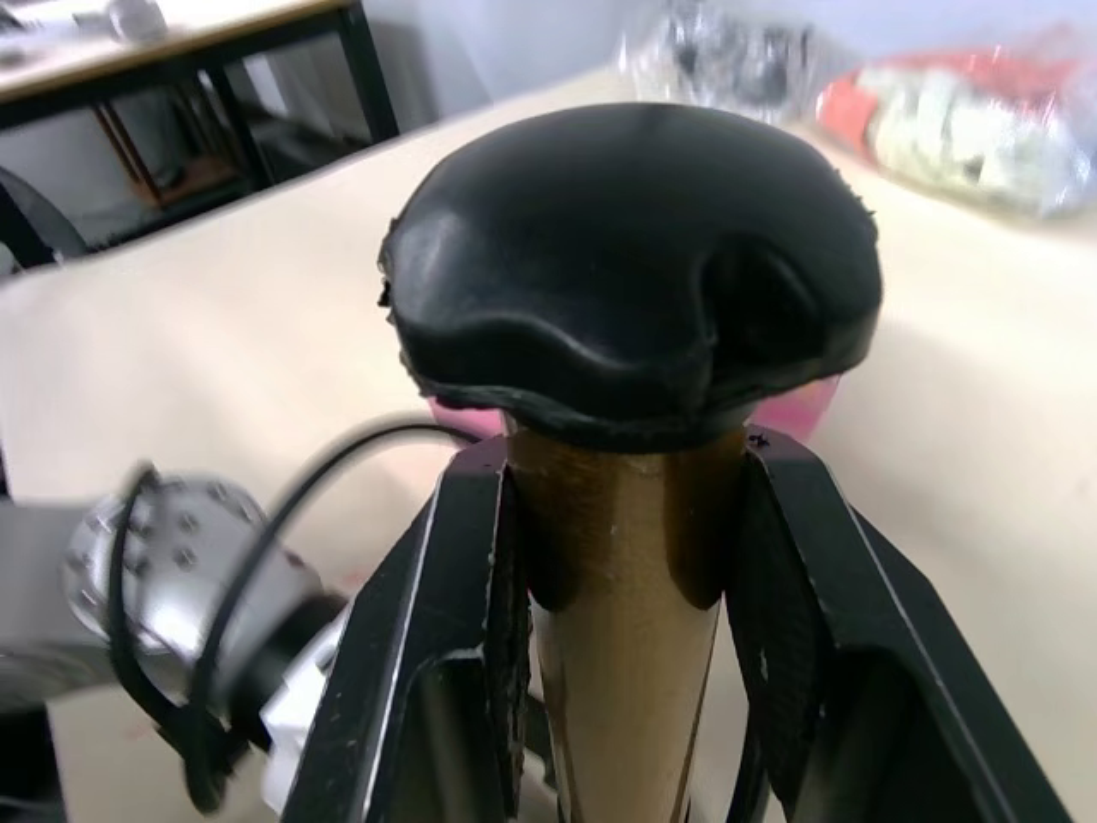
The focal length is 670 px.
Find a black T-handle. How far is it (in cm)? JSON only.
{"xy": [623, 273], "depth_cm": 5.8}
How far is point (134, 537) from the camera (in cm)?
20.2
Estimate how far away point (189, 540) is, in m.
0.207
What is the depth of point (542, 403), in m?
0.061
